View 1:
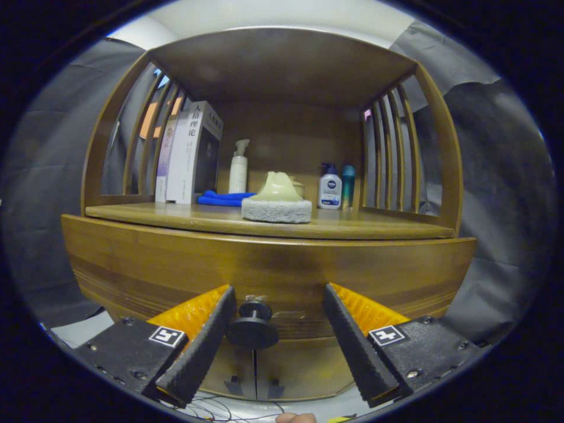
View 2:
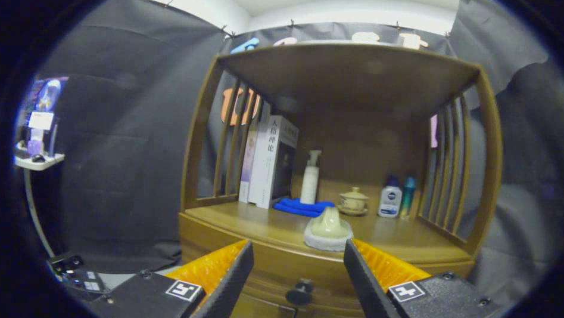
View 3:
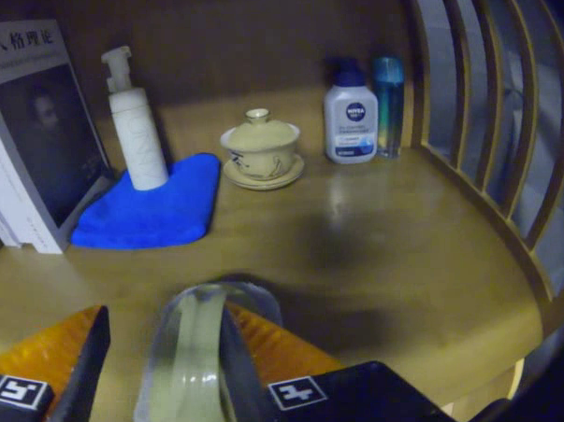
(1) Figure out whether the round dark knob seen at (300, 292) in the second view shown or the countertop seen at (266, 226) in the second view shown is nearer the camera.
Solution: round dark knob
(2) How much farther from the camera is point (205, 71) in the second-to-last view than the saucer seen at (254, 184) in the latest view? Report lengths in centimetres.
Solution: 89
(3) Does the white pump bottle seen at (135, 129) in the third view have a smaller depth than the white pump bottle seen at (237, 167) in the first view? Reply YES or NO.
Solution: YES
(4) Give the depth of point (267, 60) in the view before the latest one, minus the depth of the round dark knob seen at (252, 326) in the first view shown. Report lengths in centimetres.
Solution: 27
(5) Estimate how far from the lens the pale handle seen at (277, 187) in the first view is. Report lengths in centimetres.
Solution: 18
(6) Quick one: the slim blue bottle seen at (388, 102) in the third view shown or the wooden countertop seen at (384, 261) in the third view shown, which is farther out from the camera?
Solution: slim blue bottle
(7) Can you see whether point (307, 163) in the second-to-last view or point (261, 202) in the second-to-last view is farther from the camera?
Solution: point (307, 163) in the second-to-last view
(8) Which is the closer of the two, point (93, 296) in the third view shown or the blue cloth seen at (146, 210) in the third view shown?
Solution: point (93, 296) in the third view shown
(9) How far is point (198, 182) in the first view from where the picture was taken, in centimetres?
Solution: 38
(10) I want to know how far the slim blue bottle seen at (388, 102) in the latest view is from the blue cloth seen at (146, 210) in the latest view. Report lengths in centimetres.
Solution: 30
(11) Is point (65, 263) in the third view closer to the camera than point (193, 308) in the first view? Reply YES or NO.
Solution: NO
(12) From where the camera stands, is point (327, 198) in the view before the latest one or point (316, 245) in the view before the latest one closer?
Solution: point (316, 245) in the view before the latest one
